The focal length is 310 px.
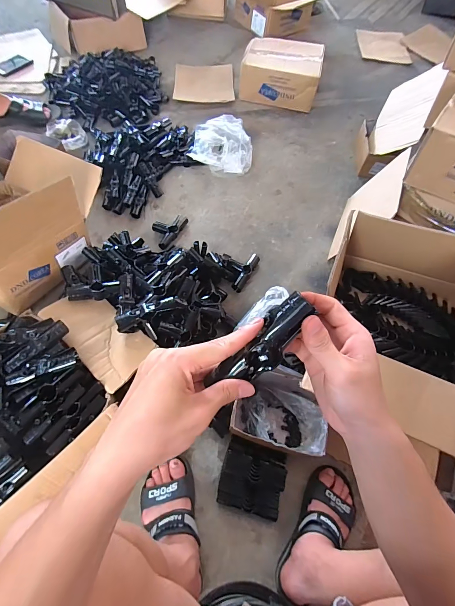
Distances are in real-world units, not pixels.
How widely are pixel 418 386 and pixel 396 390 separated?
40 mm

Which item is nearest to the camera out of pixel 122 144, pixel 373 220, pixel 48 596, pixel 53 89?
pixel 48 596

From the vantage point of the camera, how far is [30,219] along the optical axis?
0.700 meters

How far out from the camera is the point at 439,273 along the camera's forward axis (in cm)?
74.5

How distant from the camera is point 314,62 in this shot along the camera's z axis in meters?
1.307

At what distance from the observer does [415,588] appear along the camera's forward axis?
11.53 inches

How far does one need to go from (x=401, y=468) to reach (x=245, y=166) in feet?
3.665

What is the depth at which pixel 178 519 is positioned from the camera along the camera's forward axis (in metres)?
0.578

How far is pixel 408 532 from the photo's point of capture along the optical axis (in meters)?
0.284

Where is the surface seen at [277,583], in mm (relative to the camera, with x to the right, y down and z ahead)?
(98, 551, 602)

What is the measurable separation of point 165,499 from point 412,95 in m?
1.503

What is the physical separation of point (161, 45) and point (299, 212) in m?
1.246

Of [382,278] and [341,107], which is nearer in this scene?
[382,278]

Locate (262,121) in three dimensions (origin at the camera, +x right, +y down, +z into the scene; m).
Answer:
(0.153, -0.786, 1.325)

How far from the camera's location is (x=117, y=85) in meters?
1.252

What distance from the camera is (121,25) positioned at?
4.606ft

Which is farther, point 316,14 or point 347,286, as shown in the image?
point 316,14

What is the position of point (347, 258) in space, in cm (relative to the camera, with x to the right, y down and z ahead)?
(32.2, -12.0, 82.4)

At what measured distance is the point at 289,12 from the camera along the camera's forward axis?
1637 mm

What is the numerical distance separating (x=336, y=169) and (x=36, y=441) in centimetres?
130.1

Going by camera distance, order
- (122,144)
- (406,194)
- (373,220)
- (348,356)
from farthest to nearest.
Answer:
(122,144), (406,194), (373,220), (348,356)

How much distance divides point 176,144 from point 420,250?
0.915 metres
